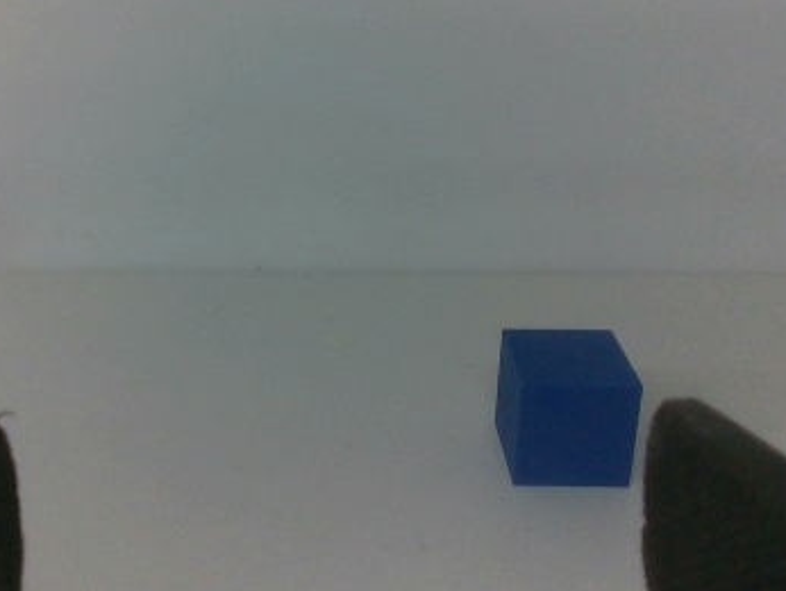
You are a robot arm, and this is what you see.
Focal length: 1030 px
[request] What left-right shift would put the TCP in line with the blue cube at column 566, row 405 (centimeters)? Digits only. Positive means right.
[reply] 11.0
